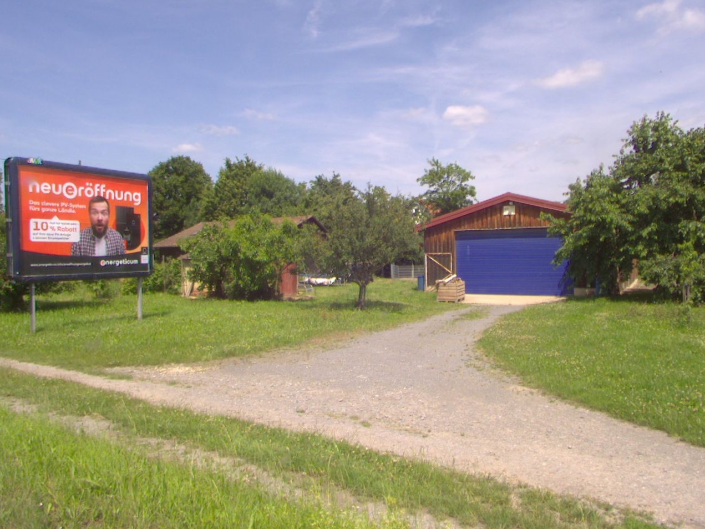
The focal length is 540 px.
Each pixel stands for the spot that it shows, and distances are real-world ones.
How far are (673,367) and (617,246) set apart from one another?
521 inches

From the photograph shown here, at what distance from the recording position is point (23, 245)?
42.7ft

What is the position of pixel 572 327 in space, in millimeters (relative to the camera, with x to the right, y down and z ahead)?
(5623, 1533, 13746)

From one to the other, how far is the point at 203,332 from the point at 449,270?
1789 cm

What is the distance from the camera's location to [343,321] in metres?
16.3

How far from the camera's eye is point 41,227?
13.4 metres

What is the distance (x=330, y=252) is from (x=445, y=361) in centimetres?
774

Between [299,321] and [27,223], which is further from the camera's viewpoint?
[299,321]

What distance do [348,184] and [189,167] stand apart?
1831cm

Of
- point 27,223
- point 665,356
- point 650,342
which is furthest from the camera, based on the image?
point 27,223

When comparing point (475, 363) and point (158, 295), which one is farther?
point (158, 295)

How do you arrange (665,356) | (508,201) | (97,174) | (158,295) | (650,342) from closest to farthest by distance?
(665,356) → (650,342) → (97,174) → (158,295) → (508,201)

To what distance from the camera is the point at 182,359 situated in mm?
10708

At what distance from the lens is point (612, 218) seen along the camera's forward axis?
19.4m

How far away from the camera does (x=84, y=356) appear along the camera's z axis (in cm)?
1054

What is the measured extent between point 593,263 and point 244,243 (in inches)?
540

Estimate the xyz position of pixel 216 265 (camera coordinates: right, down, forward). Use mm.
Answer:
(-5697, 28, 23040)

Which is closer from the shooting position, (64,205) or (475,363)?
(475,363)

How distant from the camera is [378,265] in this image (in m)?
18.8

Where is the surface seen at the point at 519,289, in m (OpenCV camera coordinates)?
(8.41, 1.21, 27.22)

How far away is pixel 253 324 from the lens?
46.3 ft

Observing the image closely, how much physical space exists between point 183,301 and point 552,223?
17243 mm

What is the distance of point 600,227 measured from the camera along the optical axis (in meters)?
20.6
